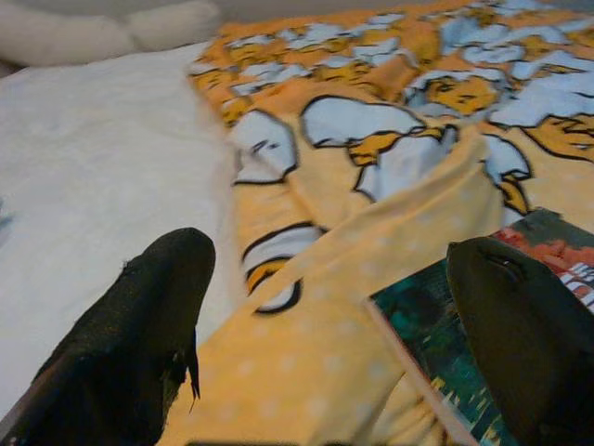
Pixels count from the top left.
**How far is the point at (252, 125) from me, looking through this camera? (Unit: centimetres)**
The distance between the lens and the point at (252, 125) is 41.5 centimetres.

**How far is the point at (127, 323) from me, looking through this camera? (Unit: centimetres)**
The distance between the lens and the point at (127, 323) is 6.2 centimetres.

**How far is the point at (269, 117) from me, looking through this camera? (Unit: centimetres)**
The distance between the lens and the point at (269, 117) is 42.3 centimetres.

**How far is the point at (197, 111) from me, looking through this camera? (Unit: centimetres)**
The distance between the lens and the point at (197, 111) is 70.0 centimetres.

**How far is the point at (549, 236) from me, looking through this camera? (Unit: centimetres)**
The distance between the lens and the point at (549, 236) is 30.2 centimetres.

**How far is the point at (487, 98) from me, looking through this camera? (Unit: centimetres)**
The distance between the lens and the point at (487, 98) is 53.7 centimetres.

